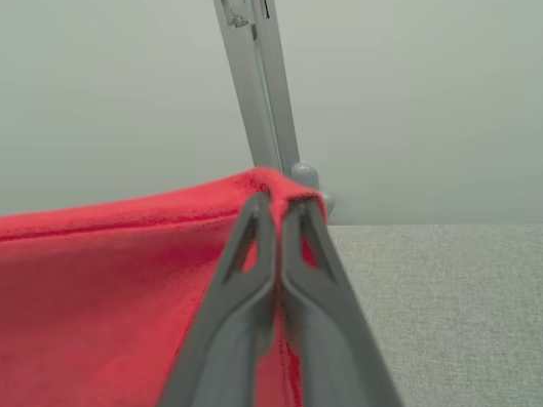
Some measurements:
closer: the spot at pixel (178,32) or the spot at pixel (491,343)	The spot at pixel (491,343).
closer: the spot at pixel (238,30) or the spot at pixel (457,353)	The spot at pixel (457,353).
closer: the spot at pixel (501,161) or the spot at pixel (532,371)	The spot at pixel (532,371).
the spot at pixel (367,196) z distance from camera	78.3 centimetres.
